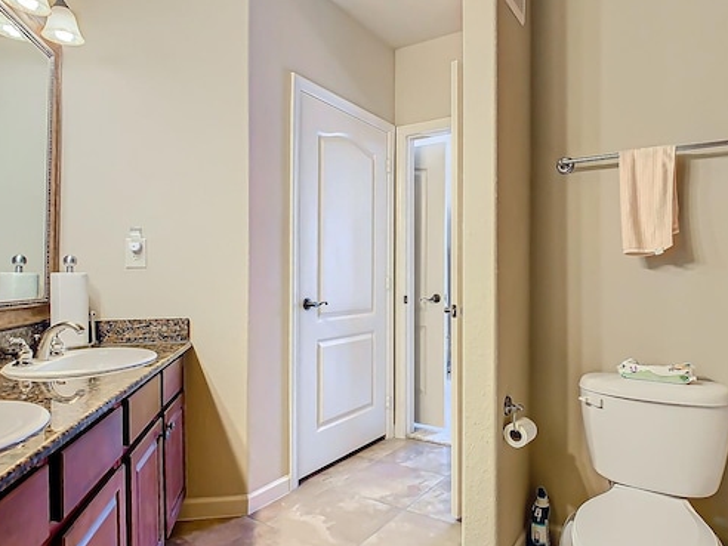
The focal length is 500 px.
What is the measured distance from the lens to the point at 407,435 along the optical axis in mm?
3281

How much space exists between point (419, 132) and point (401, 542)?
237 centimetres

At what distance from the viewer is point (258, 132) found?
2.33m

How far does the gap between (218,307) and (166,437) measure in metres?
0.62

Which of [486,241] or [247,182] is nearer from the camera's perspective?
[486,241]

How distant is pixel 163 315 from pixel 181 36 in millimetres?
1256

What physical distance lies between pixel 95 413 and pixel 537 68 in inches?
77.7

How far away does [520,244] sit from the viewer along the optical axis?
1881 millimetres

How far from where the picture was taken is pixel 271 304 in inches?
94.6

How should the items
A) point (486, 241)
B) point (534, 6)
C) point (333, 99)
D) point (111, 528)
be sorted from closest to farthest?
point (111, 528) < point (486, 241) < point (534, 6) < point (333, 99)

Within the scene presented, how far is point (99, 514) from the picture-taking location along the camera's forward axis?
1215 mm

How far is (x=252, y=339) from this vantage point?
228 centimetres

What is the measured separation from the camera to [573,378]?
1.93 m

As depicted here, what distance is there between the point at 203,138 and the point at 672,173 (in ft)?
6.23

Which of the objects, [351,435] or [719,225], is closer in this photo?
[719,225]

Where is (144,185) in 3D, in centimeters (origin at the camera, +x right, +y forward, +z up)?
(-97, 225, 38)

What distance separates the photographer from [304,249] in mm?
2612

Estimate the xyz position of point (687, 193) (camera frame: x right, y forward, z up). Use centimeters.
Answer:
(116, 174, 28)

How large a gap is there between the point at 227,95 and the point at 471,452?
1.83 meters

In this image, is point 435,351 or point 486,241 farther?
point 435,351

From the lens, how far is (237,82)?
2.28 m

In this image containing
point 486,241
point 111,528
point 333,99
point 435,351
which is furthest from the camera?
point 435,351

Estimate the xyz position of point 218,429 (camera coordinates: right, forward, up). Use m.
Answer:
(-0.66, 2.26, -0.72)
